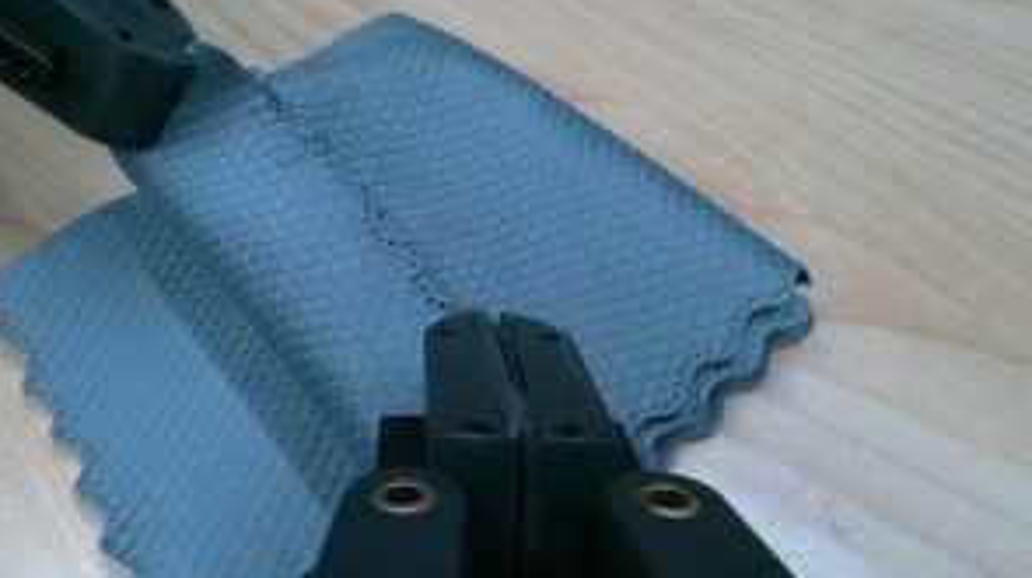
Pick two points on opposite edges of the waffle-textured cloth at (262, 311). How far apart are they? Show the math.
True span ≈ 13.1 cm
Endpoints: (29, 391), (665, 174)
Apparent span = √((665 − 29)² + (391 − 174)²) = 672 px
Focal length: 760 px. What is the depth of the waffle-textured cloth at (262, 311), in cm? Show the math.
Distance = focal length × true span / apparent span = 760 × 13.1 / 672 = 14.8 cm
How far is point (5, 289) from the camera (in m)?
0.162
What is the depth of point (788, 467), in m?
0.131
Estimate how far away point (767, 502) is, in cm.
12.8
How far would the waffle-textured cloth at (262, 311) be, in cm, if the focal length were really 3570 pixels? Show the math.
Distance = focal length × true span / apparent span = 3570 × 13.1 / 672 = 69.6 cm
